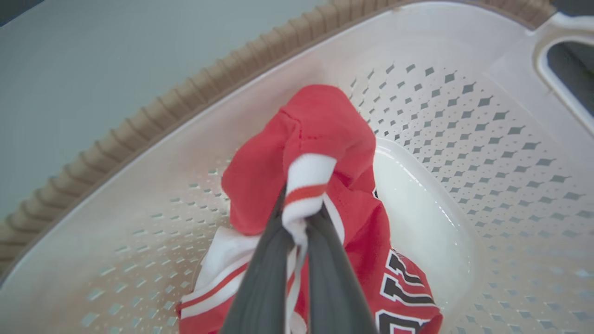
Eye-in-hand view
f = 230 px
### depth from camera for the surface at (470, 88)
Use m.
0.133 m.

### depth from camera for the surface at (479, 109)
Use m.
0.138 m.

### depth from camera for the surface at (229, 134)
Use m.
0.118 m.

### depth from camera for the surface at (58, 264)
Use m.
0.096 m.

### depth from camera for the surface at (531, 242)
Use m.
0.150 m.

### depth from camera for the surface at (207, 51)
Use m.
0.236 m.

